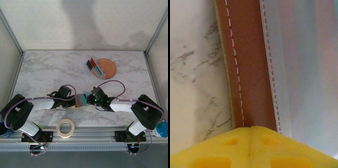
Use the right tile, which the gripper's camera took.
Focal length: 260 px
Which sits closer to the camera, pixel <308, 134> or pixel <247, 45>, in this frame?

Pixel <247, 45>

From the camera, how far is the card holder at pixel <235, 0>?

7.6 centimeters

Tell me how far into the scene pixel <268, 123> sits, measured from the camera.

9.7 centimeters

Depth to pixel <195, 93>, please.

8.0 centimeters

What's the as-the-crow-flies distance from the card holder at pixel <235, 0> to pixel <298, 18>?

2.5 centimeters

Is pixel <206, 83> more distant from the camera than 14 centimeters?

Nope

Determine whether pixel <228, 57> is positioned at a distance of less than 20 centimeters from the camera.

Yep

